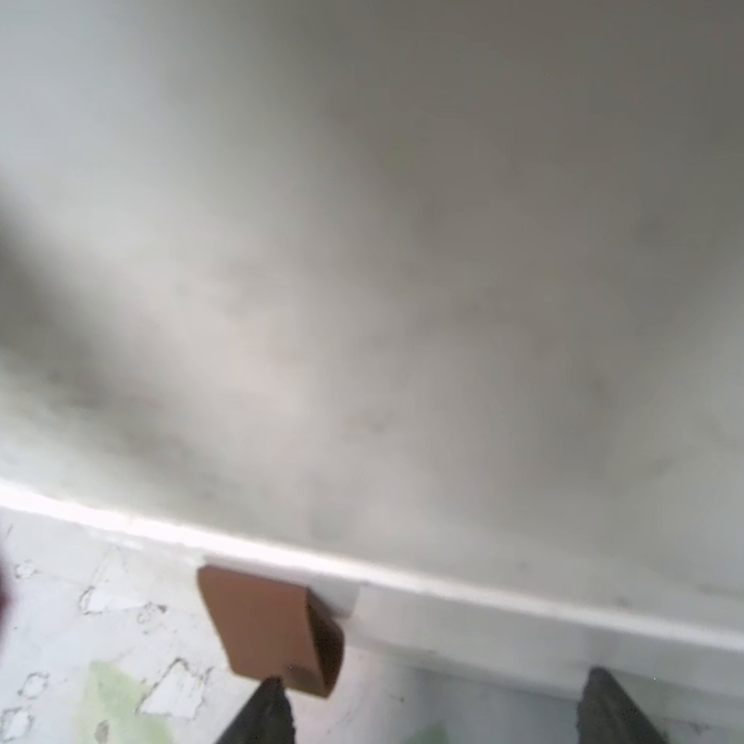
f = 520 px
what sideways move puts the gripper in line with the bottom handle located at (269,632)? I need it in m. Left 0.032 m.
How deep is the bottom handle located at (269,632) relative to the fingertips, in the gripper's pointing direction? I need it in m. Approximately 0.012 m.
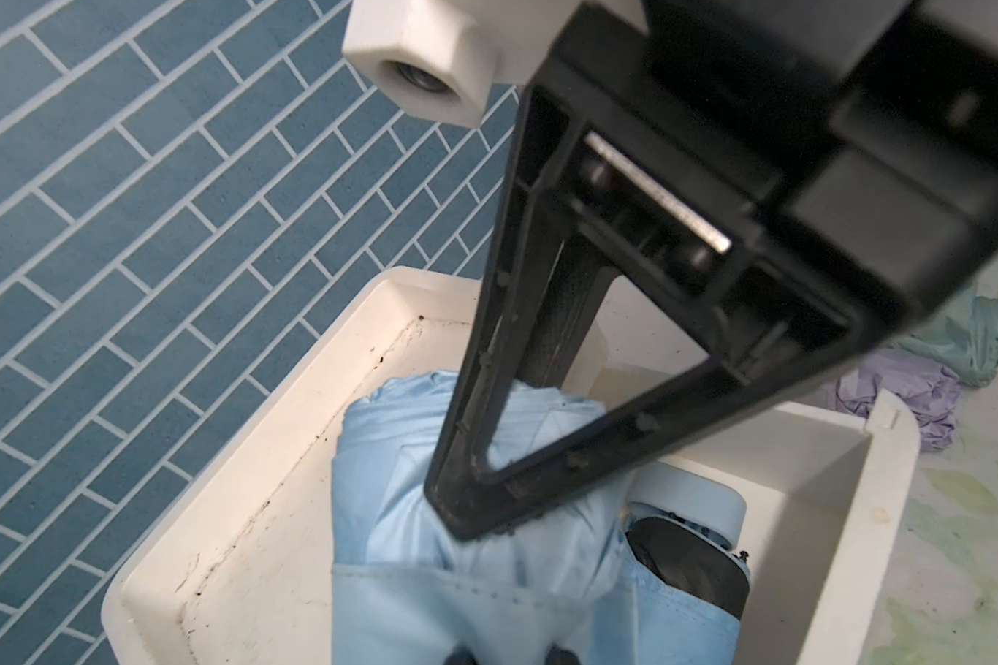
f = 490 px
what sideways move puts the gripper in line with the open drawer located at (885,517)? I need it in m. Right 0.125 m.
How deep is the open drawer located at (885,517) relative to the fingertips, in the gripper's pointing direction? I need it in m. Approximately 0.063 m.
